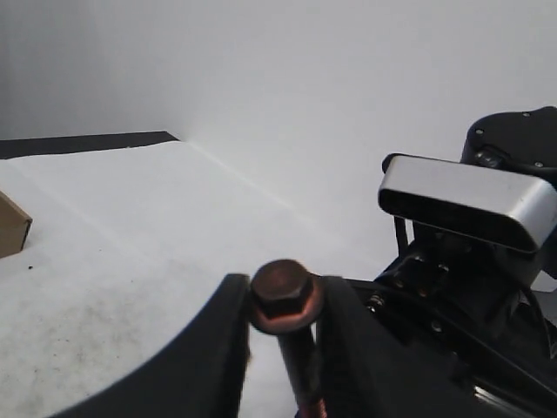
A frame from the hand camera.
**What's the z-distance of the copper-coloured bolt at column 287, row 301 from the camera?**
around 9.8 centimetres

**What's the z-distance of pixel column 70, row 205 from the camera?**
around 56.0 centimetres

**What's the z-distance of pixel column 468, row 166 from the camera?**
around 18.8 centimetres

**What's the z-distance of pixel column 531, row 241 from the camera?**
around 17.6 centimetres

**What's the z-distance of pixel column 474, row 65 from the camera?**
around 61.8 centimetres

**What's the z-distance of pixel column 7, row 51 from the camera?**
around 109.4 centimetres

